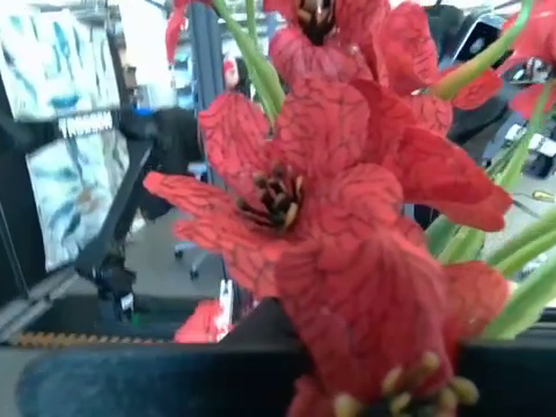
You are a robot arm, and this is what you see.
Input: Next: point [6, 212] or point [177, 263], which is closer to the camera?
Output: Between point [177, 263] and point [6, 212], the nearer to the camera turns out to be point [6, 212].
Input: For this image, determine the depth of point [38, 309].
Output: Relative to the camera, point [38, 309] sits at a depth of 8.1 ft.
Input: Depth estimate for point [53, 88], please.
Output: The depth of point [53, 88] is 8.5 ft.
